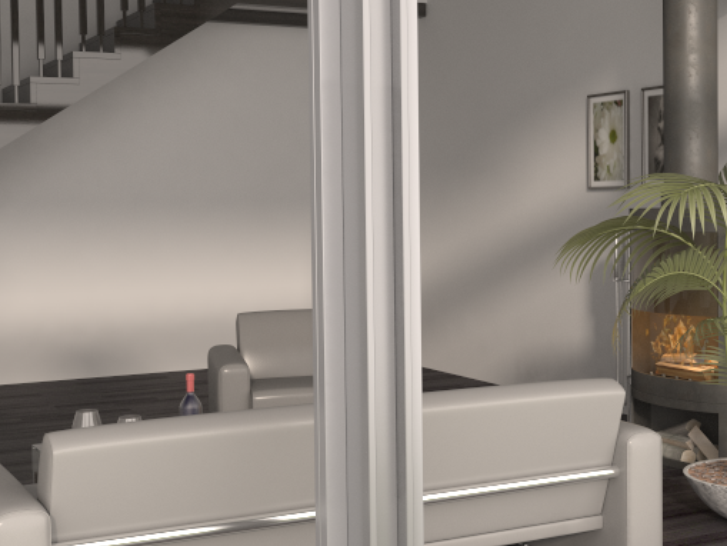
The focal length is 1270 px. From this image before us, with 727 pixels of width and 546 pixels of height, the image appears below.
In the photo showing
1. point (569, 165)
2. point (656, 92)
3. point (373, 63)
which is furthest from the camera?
point (569, 165)

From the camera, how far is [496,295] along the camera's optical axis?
8.79 m

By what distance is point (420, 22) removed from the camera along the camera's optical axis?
9645 mm

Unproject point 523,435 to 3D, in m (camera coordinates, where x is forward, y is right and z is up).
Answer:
(3.89, 0.49, -0.50)

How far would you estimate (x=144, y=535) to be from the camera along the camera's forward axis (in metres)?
3.41

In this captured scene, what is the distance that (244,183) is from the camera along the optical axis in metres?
10.1

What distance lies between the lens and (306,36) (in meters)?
10.2

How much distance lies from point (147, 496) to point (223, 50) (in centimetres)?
694

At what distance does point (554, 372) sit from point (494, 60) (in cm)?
220

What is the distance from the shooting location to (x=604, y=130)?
297 inches

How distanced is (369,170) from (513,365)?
577 centimetres

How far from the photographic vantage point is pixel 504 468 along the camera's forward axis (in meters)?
3.91

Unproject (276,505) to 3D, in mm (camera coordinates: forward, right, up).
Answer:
(3598, -242, -651)

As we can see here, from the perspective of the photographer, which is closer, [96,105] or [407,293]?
[407,293]

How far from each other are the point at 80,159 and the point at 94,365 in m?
1.53

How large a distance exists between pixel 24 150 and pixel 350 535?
268 inches

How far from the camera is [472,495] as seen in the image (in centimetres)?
384

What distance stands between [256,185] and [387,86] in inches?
279

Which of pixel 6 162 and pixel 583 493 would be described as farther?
pixel 6 162

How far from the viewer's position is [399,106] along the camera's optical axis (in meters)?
3.05

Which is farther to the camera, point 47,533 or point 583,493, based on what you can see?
point 583,493

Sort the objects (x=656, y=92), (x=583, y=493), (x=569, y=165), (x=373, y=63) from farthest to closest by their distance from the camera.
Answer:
(x=569, y=165), (x=656, y=92), (x=583, y=493), (x=373, y=63)

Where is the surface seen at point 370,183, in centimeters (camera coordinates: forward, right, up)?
(301, 2, 21)
